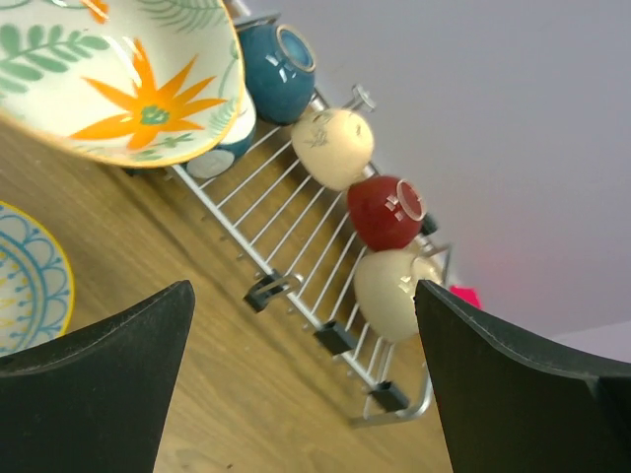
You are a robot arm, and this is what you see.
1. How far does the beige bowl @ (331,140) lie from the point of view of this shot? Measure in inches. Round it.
18 inches
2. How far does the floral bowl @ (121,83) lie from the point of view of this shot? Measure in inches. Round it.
7 inches
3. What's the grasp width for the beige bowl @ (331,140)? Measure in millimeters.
102 millimeters
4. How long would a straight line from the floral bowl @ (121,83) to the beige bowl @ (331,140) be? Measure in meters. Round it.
0.31 meters
